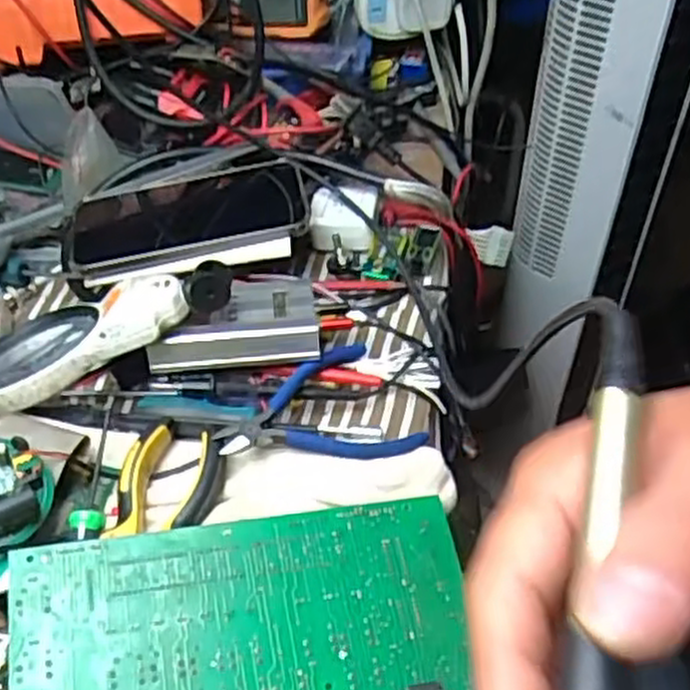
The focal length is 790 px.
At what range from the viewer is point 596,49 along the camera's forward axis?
2.356ft

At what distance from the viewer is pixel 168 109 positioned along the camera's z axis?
2.010 feet

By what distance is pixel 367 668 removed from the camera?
14.19 inches

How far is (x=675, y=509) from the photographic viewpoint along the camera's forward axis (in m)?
0.18

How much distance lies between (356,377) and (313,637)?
0.589 ft

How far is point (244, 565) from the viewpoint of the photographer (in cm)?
37.9

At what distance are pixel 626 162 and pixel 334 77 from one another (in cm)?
27.8

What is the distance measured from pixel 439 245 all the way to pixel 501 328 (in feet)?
1.16

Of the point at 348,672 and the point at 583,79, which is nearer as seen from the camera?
the point at 348,672

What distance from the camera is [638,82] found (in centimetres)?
69.4

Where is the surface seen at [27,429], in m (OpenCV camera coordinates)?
(-0.175, 0.047, 0.425)

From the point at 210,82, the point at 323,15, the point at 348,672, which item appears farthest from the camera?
the point at 323,15

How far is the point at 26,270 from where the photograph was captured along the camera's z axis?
56.5 centimetres

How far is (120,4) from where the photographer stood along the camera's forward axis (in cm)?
58.3

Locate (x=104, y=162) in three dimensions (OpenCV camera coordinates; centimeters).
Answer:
(-18.1, -13.5, 59.9)

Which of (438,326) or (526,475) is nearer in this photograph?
(526,475)

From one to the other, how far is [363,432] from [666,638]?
32.0 centimetres

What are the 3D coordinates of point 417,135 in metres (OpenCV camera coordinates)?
(0.061, -0.177, 0.701)

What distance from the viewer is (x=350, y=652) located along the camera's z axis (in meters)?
0.36

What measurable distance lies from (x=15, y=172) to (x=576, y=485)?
559 millimetres

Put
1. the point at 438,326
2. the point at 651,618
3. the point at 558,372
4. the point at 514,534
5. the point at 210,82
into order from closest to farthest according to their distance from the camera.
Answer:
the point at 651,618
the point at 514,534
the point at 438,326
the point at 210,82
the point at 558,372

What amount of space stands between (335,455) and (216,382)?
0.295ft

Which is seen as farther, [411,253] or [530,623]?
[411,253]
